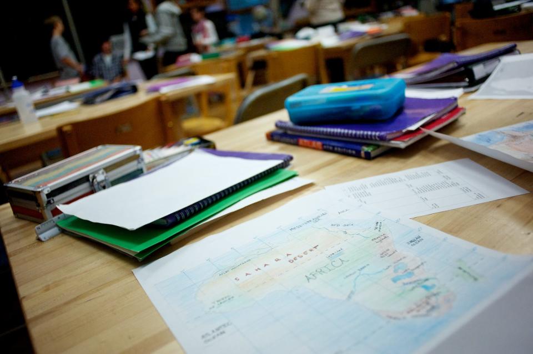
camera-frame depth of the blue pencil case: 850 mm
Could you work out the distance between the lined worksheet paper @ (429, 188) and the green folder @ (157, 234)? 361 mm
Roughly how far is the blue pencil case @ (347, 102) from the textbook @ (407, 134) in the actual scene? 127 mm
